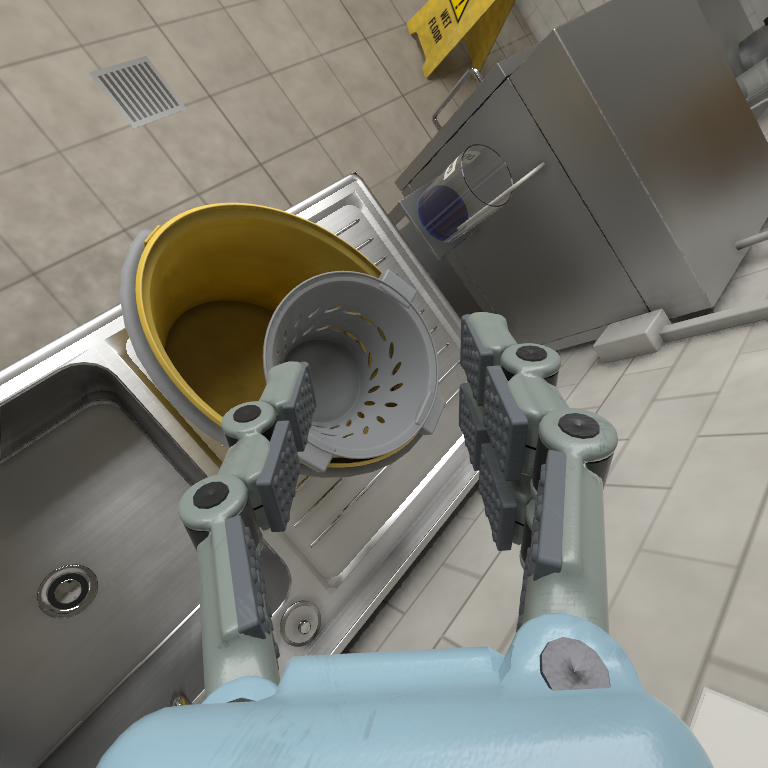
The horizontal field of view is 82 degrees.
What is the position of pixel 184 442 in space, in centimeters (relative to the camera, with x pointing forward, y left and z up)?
(67.3, 30.5, -9.0)

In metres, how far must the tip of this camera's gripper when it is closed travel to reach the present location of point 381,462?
0.420

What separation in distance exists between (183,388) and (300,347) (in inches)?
8.13

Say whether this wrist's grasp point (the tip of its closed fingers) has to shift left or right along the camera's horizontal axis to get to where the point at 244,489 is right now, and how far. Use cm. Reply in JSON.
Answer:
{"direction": "left", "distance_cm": 3.3}

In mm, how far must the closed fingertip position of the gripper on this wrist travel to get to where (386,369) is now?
473

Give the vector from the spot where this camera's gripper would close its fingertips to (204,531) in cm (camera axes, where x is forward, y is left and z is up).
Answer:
(-5.2, 3.9, -2.9)

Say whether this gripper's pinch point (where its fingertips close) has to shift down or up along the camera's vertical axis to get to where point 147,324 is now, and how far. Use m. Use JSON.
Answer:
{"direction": "up", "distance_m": 0.061}

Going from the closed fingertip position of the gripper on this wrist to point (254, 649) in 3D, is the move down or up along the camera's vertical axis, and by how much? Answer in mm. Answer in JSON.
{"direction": "down", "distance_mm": 43}

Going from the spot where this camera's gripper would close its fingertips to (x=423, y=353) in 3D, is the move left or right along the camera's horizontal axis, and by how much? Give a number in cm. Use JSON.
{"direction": "right", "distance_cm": 5.0}

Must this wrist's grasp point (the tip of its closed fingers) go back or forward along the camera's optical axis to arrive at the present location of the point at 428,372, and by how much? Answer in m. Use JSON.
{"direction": "forward", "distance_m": 0.418}

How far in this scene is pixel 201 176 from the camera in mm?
1654

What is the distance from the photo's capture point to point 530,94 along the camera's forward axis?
32.57 inches

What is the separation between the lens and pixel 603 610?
0.064 meters

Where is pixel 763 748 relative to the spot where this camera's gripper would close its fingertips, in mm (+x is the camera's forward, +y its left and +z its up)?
(167, -269, -257)

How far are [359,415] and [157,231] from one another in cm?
38.5

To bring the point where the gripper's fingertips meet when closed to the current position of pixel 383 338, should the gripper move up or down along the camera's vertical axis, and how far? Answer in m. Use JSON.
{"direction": "up", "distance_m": 0.069}

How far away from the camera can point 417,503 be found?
84.4 cm

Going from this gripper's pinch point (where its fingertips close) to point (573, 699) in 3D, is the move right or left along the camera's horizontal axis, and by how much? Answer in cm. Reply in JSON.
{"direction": "right", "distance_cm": 2.0}

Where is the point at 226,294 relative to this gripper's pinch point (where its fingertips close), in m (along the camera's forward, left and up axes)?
(0.567, 0.256, 0.147)

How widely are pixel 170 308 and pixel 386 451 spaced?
37.5 cm
